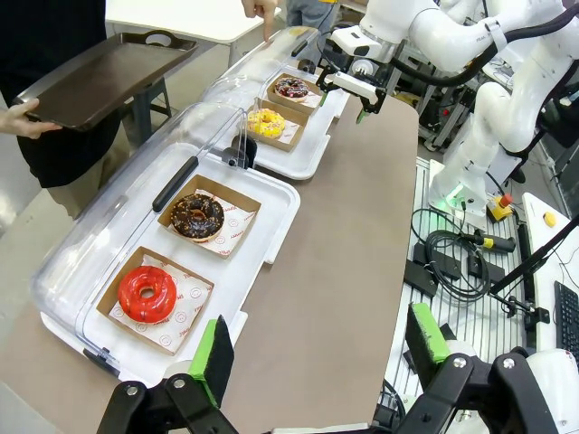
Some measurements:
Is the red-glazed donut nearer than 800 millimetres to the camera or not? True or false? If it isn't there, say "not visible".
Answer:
true
